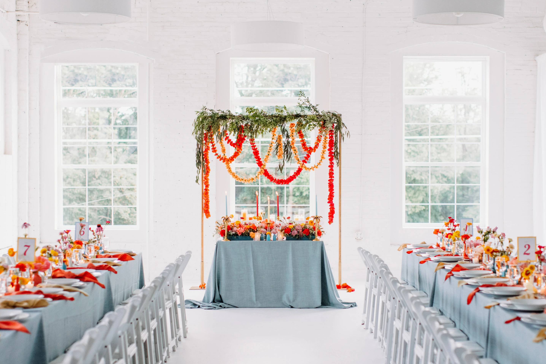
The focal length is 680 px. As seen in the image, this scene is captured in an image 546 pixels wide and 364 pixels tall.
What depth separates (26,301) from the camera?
4341 millimetres

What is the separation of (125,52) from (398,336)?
7028 millimetres

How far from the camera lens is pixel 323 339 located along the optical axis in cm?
674

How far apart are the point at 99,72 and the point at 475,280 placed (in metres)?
7.44

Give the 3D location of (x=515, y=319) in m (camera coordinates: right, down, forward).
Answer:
(1.41, 0.80, 3.98)

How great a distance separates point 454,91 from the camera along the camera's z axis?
1083 cm

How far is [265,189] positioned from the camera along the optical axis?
35.6 feet

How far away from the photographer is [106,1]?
21.1 feet

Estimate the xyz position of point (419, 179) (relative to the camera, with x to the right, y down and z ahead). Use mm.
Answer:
(2310, -46, 10820)

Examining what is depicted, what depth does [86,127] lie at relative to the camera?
1085 cm

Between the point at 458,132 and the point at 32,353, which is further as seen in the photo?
the point at 458,132

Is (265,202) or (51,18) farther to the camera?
(265,202)

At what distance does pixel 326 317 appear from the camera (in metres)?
7.75

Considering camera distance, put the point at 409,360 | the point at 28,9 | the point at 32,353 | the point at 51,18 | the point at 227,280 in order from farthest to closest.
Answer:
the point at 28,9 > the point at 227,280 > the point at 51,18 > the point at 409,360 > the point at 32,353

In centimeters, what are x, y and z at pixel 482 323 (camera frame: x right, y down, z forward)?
(141, 95, 460)

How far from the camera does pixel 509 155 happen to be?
34.7ft

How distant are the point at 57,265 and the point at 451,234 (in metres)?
3.89

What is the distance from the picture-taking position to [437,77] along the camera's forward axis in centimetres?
1081

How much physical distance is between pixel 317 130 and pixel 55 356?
22.4 feet

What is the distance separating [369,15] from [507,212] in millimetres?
3725

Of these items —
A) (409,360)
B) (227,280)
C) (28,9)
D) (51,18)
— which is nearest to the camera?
(409,360)

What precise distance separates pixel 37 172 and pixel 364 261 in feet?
19.8

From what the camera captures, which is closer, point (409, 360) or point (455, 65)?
point (409, 360)
